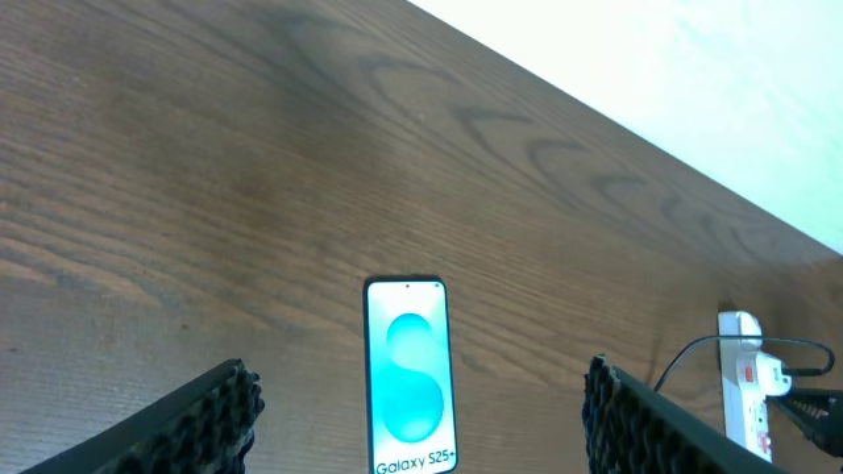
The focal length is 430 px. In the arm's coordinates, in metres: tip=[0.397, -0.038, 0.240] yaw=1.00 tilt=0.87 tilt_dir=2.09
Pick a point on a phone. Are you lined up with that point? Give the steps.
Phone: pixel (405, 300)
Going straight down, the gripper lands at: (255, 370)
Gap right in the picture ≈ 0.111 m
Gap up in the picture ≈ 0.057 m
Picture right, in the arm's axes = (cos(yaw), sin(yaw)) = (cos(1.00), sin(1.00)) = (0.540, 0.841)
Picture up, in the arm's axes = (-sin(yaw), cos(yaw)) = (-0.841, 0.540)
Move = gap right · picture right + gap up · picture up = 0.111 · (0.540, 0.841) + 0.057 · (-0.841, 0.540) = (0.012, 0.124) m
New position = tip + move = (0.397, -0.038) + (0.012, 0.124) = (0.409, 0.086) m
Distance to move = √(0.012² + 0.124²) = 0.125 m
Lined up (within 0.02 m)? 0.125 ≥ 0.02, so no
